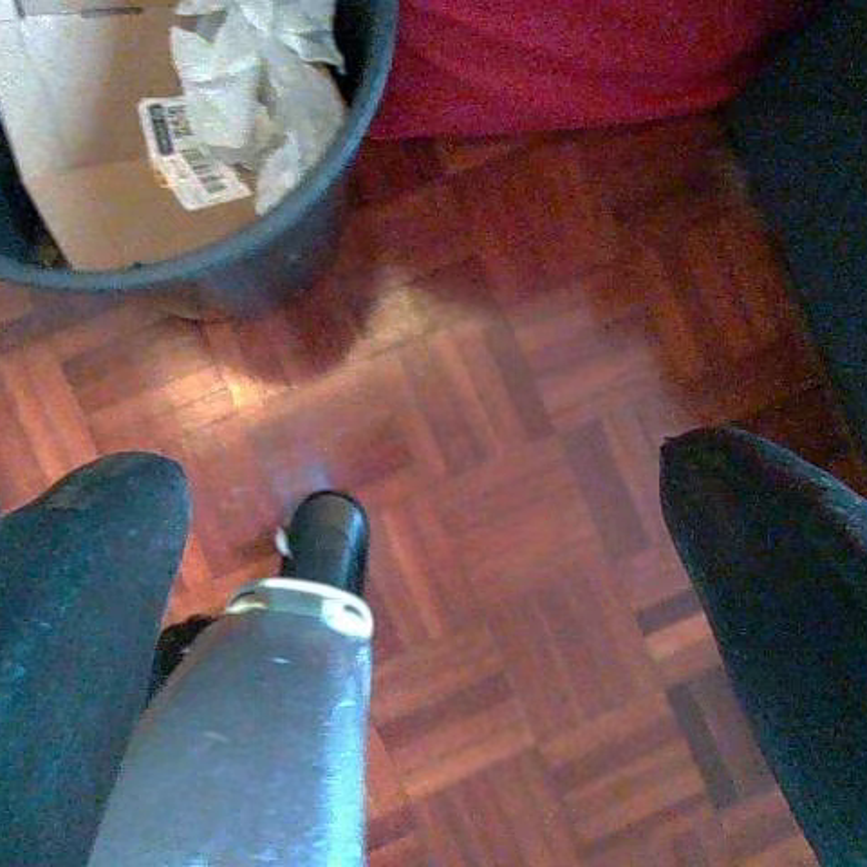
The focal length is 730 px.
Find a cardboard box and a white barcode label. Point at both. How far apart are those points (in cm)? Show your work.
Cardboard box: pixel (73, 64), depth ≈ 45.4 cm
White barcode label: pixel (201, 181), depth ≈ 49.0 cm
Gap across the image ≈ 9.2 cm
Depth gap = 49.0 − 45.4 = 3.6 cm
Distance = √(gap across the image² + depth gap²) = √(9.2² + 3.6²) = 9.9 cm
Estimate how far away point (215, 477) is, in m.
0.64
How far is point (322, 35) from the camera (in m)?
0.45
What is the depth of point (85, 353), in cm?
62.5
